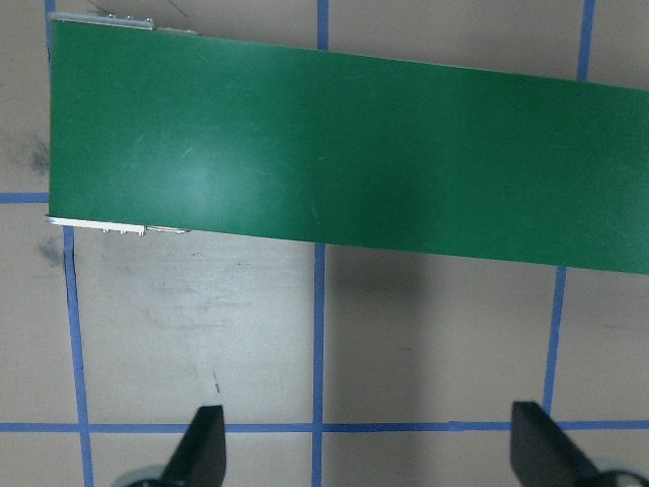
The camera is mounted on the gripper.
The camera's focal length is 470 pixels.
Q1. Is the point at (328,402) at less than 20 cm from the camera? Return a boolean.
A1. False

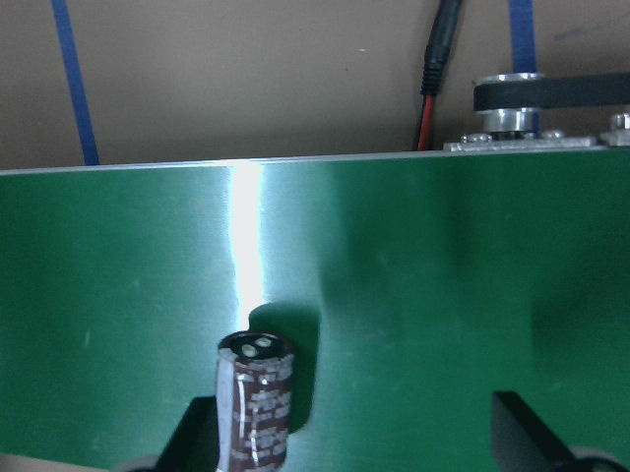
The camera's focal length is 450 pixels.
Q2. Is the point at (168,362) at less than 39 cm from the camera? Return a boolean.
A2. True

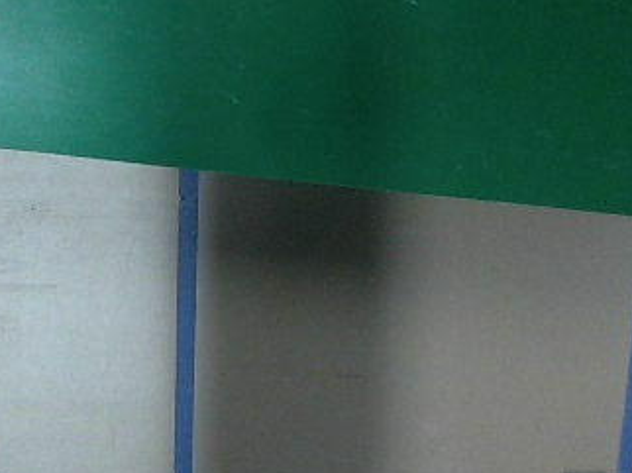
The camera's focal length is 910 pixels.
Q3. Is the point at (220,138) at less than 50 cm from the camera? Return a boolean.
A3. True

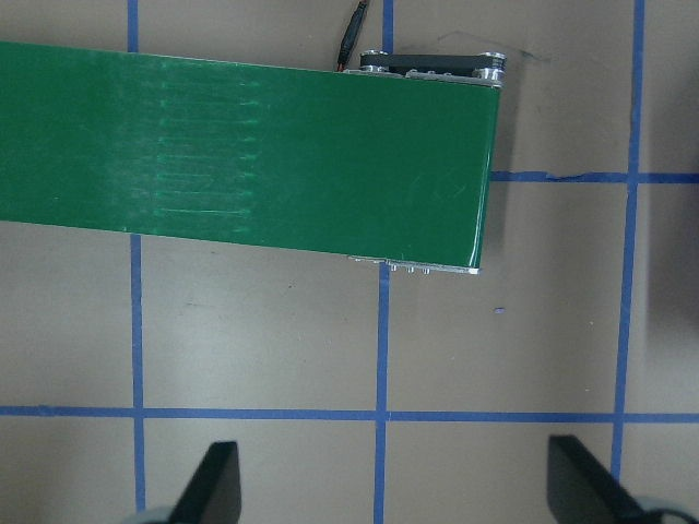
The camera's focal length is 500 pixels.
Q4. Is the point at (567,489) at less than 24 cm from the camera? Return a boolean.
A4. True

